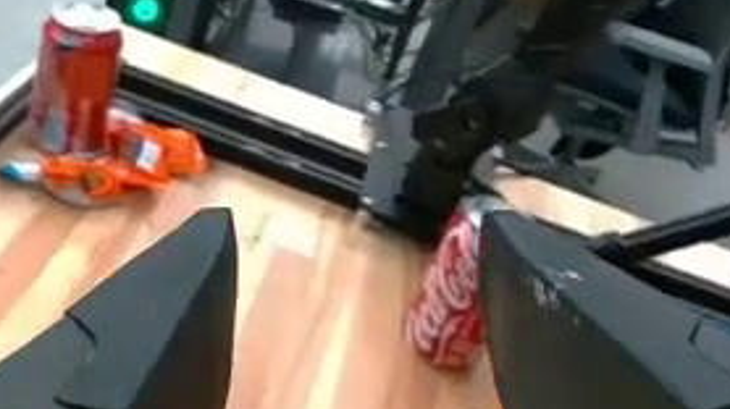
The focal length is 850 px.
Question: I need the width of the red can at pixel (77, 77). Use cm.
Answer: Approx. 6.3 centimeters.

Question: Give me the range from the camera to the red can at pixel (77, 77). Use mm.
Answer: Approx. 682 millimeters.

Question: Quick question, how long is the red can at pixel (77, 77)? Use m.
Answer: Approx. 0.124 meters.

